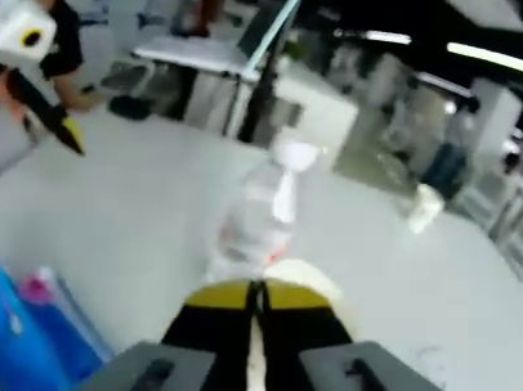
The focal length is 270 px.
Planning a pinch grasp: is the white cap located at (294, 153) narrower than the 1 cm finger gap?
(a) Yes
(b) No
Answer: (b)
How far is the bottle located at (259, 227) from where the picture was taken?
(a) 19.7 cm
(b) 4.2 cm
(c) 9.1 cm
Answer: (a)
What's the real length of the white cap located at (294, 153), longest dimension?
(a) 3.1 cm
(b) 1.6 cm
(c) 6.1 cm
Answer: (a)
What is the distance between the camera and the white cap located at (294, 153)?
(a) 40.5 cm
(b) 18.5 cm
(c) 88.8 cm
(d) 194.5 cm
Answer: (b)
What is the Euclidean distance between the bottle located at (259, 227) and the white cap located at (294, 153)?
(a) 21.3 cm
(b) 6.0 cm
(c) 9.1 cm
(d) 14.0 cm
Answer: (b)
